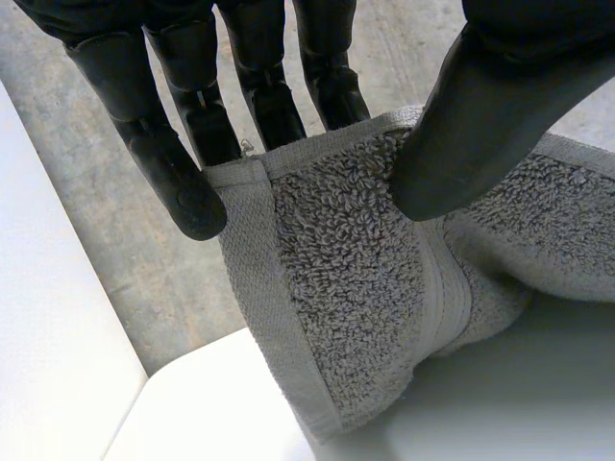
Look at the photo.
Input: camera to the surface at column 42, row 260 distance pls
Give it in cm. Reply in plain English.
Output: About 44.0 cm from the camera.
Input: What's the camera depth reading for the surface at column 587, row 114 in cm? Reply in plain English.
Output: Somewhere near 68.0 cm.
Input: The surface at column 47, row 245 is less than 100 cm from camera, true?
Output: Yes
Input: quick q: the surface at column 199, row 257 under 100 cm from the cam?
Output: Yes
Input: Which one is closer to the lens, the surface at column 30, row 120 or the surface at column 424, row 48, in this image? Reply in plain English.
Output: The surface at column 30, row 120 is closer.
